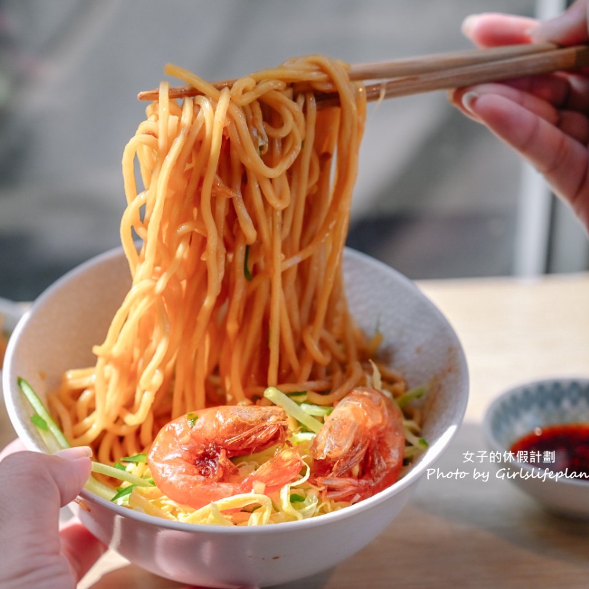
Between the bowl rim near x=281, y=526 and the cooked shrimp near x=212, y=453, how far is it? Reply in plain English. Straight-line distance, the cooked shrimp near x=212, y=453 to the bowl rim near x=281, y=526: 0.052 m.
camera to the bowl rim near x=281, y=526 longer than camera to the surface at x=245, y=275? No.
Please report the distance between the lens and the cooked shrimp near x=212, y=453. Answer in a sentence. The photo places the cooked shrimp near x=212, y=453 at a depth of 0.399 m.
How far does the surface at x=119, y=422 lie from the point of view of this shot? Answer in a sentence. The z-distance from the camera to the surface at x=119, y=422 is 0.439 m.
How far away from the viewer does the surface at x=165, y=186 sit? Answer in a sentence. In this image, the depth of the surface at x=165, y=186 is roughly 0.407 m.
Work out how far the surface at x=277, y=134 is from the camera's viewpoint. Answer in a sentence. Seen from the camera, the surface at x=277, y=134 lies at a depth of 0.417 m.
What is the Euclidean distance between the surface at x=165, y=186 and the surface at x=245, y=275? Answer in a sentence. The surface at x=245, y=275 lies at a distance from the surface at x=165, y=186 of about 0.050 m.
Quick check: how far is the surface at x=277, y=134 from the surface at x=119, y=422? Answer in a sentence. The Euclidean distance from the surface at x=277, y=134 to the surface at x=119, y=422 measures 0.124 m.
